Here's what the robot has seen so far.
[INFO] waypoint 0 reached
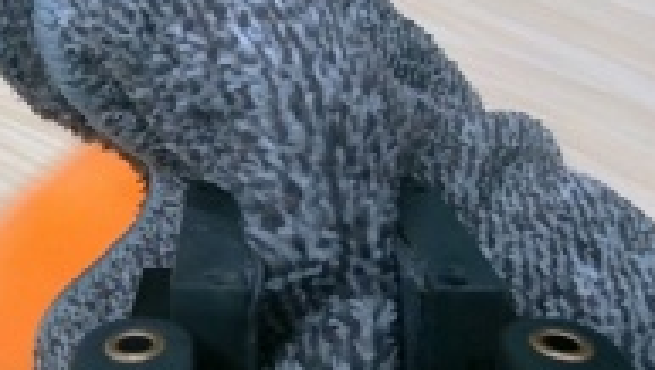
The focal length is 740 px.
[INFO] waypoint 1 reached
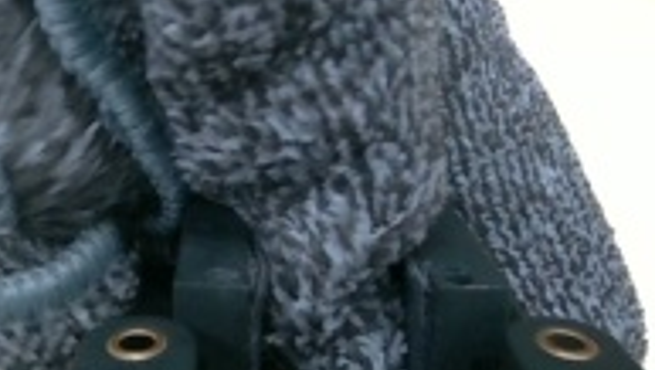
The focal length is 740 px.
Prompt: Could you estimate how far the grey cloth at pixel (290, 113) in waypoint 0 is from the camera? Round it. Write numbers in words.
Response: eight centimetres

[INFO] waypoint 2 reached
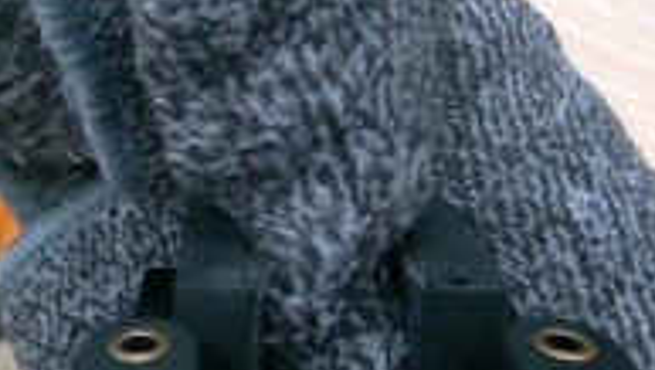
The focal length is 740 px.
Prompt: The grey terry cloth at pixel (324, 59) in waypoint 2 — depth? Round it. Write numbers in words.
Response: seven centimetres

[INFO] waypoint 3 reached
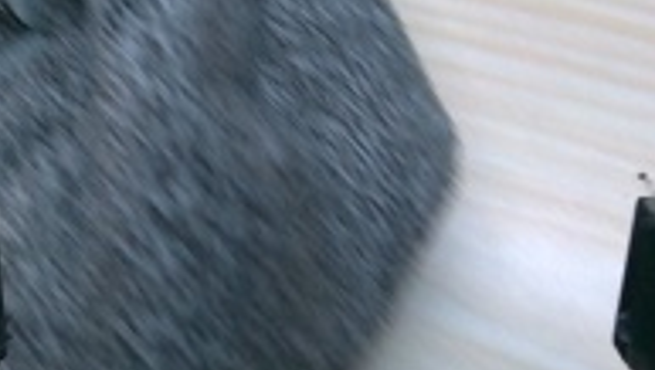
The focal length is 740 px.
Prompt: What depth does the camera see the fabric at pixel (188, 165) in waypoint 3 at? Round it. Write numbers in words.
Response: twelve centimetres

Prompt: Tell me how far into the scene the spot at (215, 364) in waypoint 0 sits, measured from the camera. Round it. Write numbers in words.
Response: seven centimetres

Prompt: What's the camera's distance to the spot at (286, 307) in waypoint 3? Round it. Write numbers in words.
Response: thirteen centimetres

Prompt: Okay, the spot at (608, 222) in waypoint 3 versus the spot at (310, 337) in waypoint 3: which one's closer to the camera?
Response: the spot at (310, 337) in waypoint 3

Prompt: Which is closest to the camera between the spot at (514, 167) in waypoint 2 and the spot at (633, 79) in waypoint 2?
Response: the spot at (514, 167) in waypoint 2

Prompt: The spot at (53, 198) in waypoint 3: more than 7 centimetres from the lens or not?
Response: yes

